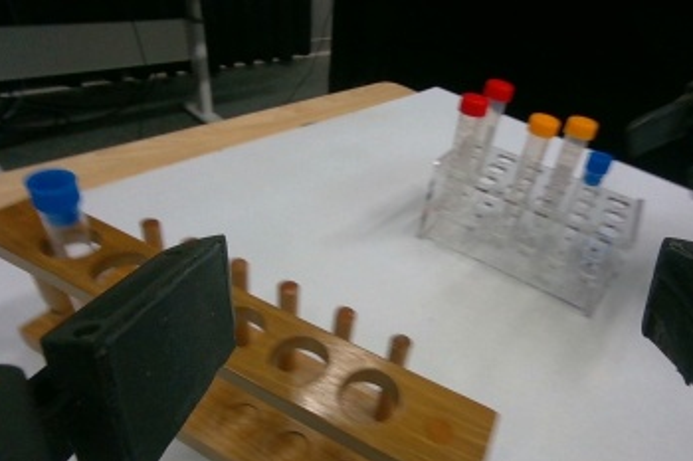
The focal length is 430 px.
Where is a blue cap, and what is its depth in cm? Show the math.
Pixel: (50, 183)
Edges: (49, 171), (59, 223)
Size in the image = √((59 - 49)² + (223 - 171)²) = 53 px
Actual size ≈ 2.1 cm
Distance from the camera = focal length · actual size / size in the image = 430 · 2.1 / 53 = 17.0 cm
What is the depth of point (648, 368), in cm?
29.8
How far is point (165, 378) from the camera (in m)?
0.07
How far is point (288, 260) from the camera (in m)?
0.33
